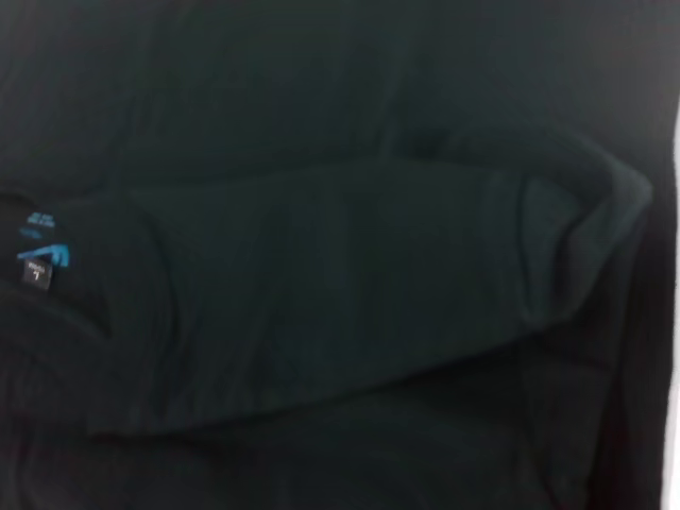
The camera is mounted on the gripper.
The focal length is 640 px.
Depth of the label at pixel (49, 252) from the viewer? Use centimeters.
approx. 33 centimeters
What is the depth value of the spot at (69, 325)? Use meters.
approx. 0.30 meters
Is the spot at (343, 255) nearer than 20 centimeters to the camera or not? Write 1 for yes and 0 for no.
0
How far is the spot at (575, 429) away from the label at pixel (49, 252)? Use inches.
approx. 10 inches
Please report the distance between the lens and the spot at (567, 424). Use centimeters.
approx. 20 centimeters
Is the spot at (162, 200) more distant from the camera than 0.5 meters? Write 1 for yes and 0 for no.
0
